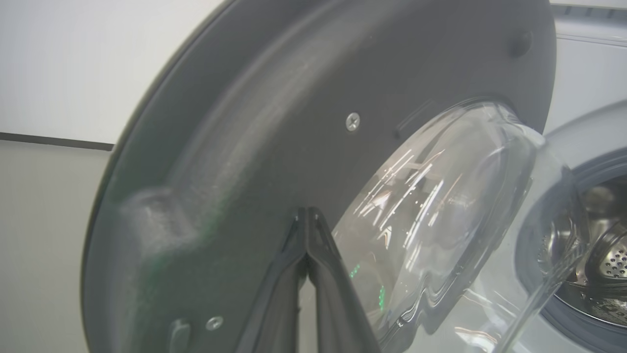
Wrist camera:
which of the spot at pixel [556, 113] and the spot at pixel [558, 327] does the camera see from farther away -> spot at pixel [558, 327]
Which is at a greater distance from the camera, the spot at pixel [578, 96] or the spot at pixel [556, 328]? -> spot at pixel [556, 328]
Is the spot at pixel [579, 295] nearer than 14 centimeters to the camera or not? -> no
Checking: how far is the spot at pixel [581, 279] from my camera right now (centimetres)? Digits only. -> 33
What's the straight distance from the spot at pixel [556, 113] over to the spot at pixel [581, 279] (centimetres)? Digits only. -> 24
